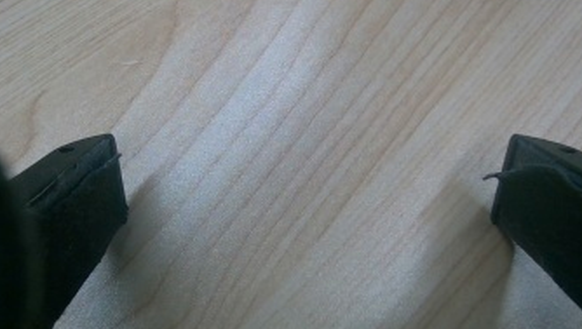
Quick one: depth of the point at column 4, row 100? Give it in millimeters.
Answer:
107 millimeters.
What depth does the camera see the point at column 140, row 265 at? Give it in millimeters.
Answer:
92 millimeters.
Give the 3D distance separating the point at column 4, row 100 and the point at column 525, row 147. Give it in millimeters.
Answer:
135 millimeters.
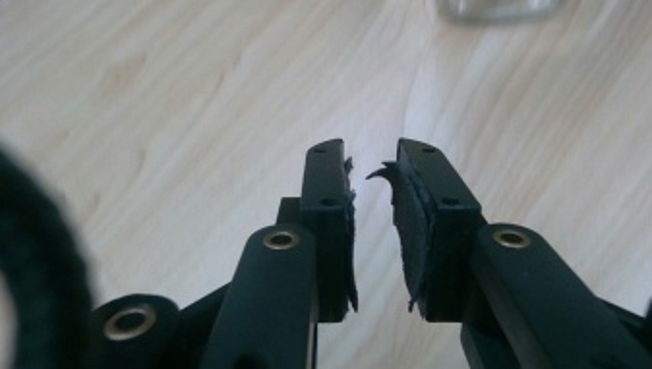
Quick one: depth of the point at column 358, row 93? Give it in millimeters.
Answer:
221 millimeters.
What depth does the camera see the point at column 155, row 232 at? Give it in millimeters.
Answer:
213 millimeters.
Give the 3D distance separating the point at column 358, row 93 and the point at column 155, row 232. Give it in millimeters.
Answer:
126 millimeters.
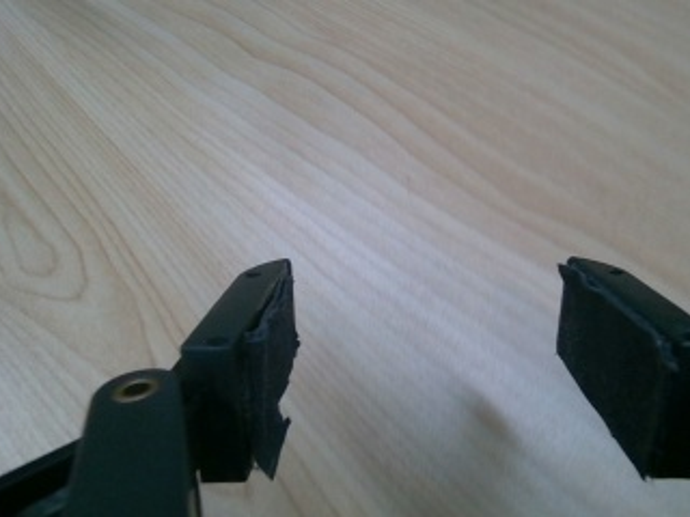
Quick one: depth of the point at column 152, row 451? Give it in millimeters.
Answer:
56 millimeters.
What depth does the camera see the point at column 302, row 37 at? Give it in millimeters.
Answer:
216 millimeters.
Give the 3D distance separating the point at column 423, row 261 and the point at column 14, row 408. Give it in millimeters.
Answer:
118 millimeters.
